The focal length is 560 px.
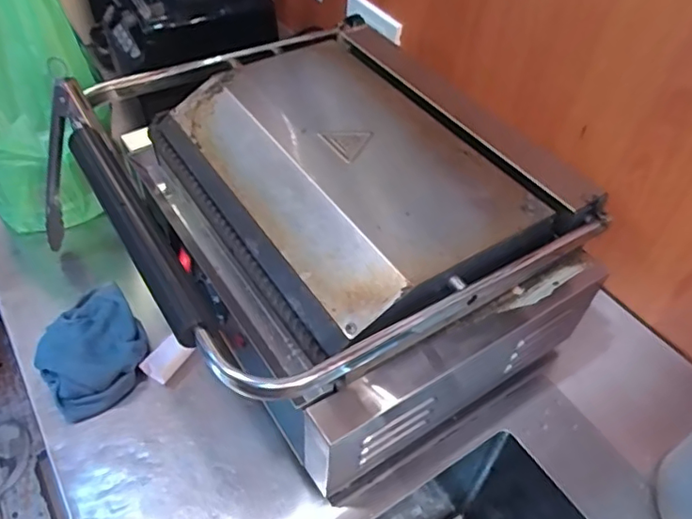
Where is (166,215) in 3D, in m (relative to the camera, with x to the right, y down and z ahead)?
(-0.189, -0.046, 0.588)

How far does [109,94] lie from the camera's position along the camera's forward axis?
0.568 m

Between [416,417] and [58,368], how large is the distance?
335 millimetres

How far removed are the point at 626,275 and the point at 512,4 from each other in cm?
32.5

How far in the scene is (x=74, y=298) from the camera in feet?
2.012

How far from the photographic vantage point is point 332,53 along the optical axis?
0.642 m

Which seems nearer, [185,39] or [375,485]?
[375,485]

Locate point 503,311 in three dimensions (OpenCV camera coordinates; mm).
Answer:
(135, 45, 487)

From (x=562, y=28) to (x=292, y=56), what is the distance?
0.285m

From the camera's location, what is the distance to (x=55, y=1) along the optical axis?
22.45 inches

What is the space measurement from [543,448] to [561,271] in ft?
0.558

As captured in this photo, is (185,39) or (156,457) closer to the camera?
(156,457)

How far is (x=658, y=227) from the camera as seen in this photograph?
582 mm

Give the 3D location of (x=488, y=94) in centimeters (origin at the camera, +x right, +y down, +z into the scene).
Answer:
(17.5, -20.3, 70.9)

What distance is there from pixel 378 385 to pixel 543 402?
0.738ft

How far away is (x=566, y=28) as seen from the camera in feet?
1.936

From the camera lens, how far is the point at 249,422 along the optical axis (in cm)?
52.6

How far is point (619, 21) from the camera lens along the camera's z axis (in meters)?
0.536

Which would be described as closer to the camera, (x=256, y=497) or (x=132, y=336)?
(x=256, y=497)

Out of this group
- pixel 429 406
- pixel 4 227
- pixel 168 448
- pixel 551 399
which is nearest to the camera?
pixel 429 406

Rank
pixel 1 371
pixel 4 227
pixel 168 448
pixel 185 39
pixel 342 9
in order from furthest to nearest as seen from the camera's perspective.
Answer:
pixel 1 371 → pixel 342 9 → pixel 185 39 → pixel 4 227 → pixel 168 448

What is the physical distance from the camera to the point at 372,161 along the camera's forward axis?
50.8 cm

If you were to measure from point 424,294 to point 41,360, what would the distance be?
0.367 meters
